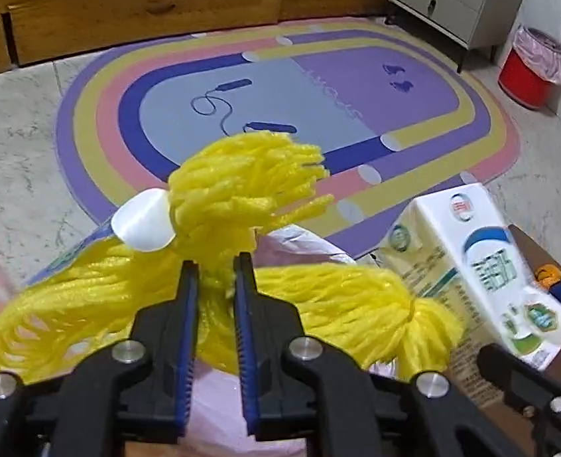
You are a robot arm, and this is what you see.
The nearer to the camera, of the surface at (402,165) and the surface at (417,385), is the surface at (417,385).
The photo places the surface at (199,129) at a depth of 944mm.
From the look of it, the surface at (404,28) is 1617mm from the camera.
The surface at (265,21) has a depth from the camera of 1352mm.
